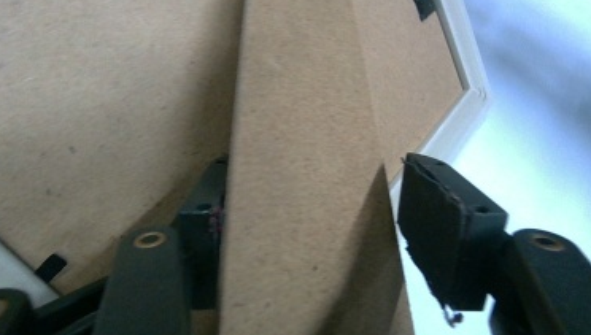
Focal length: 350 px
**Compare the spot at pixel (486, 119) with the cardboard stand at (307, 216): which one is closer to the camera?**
the cardboard stand at (307, 216)

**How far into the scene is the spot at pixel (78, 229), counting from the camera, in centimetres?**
10.9 centimetres.

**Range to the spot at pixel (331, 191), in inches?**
The camera is 3.3 inches from the spot at pixel (331, 191).

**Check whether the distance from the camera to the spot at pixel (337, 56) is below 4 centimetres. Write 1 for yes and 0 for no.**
0

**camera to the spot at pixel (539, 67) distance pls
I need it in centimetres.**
27.9 centimetres.

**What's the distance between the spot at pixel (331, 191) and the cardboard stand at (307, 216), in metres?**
Just about 0.009 metres.

